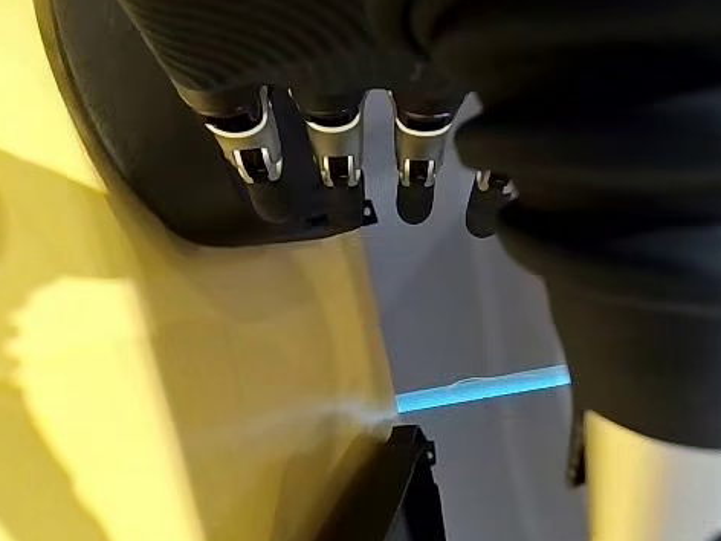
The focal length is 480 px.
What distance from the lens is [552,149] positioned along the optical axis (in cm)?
5.3

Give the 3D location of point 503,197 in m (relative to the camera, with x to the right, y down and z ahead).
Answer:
(0.049, -0.025, 0.168)

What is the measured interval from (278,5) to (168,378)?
0.123 m

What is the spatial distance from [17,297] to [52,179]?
3.5 centimetres

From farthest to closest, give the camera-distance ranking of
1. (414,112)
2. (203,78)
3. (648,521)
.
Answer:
(414,112), (203,78), (648,521)

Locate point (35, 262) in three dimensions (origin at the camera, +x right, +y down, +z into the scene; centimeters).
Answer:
(-7.8, -0.2, 11.8)

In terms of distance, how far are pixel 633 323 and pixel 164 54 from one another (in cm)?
8.1

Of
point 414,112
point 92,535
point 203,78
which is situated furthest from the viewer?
point 414,112

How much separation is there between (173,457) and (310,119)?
4.40 inches

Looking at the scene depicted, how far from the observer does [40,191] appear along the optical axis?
0.409 ft

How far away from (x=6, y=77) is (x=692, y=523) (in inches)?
6.44

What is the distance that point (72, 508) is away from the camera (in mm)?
109

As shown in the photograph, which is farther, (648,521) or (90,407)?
(90,407)

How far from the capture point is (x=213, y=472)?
6.66 inches

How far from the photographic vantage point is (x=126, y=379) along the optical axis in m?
0.137

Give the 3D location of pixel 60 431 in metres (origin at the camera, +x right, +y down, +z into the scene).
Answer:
(-0.071, 0.038, 0.111)

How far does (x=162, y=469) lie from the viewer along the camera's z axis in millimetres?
142

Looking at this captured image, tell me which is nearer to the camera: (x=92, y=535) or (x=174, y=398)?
(x=92, y=535)

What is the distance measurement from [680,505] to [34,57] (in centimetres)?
16.9

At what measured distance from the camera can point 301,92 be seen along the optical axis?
12.4 cm

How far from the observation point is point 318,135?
0.150 m

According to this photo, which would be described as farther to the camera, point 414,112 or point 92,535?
point 414,112

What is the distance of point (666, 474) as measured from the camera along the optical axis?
0.056m
